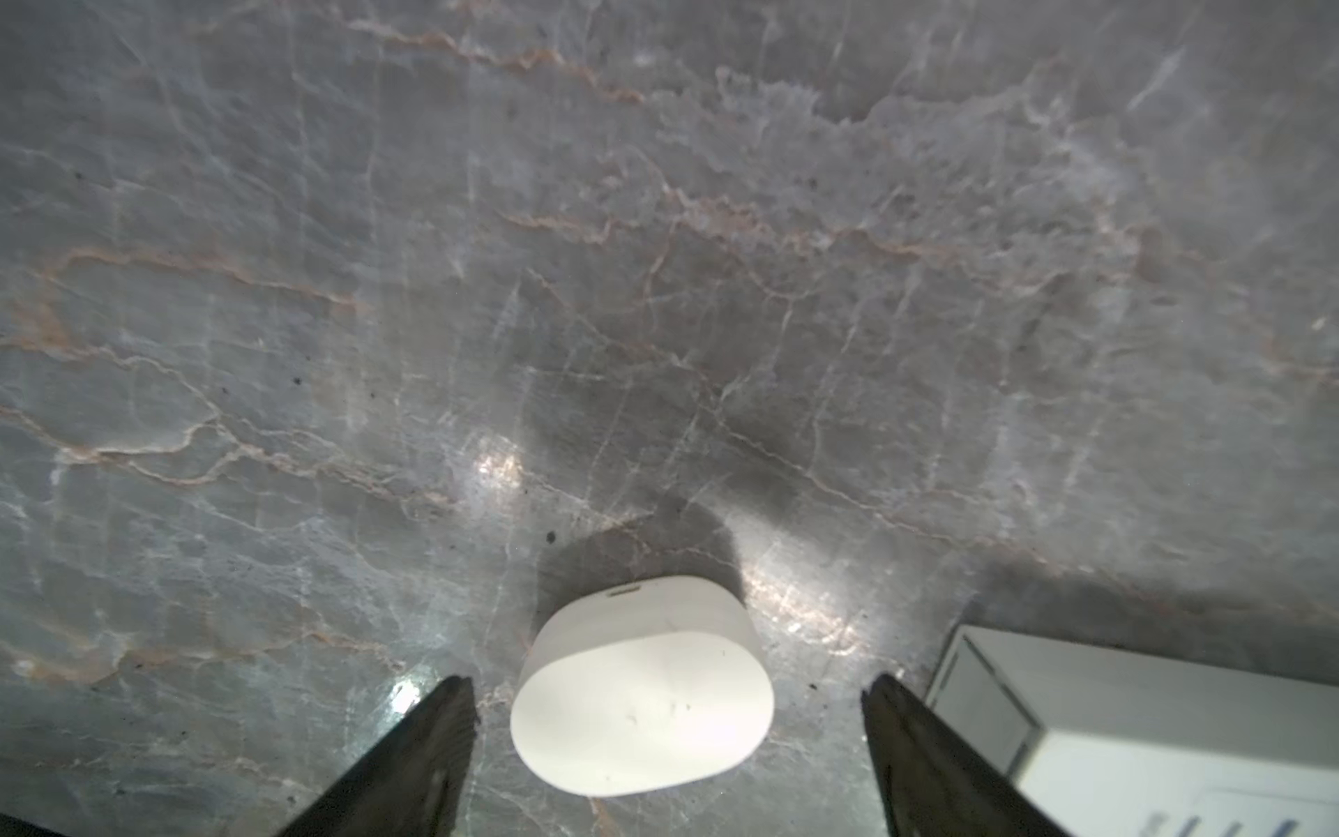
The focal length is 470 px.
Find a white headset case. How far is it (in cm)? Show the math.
Location: (641, 714)
Edge pixels: (510, 715), (764, 659)
Size in the image = √((764 - 510)² + (715 - 659)²) = 260 px
Actual size ≈ 5.7 cm
Depth = focal length × actual size / size in the image = 470 × 5.7 / 260 = 10.3 cm
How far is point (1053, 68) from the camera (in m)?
0.09
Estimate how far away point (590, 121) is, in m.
0.09
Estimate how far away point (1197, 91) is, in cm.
9.1
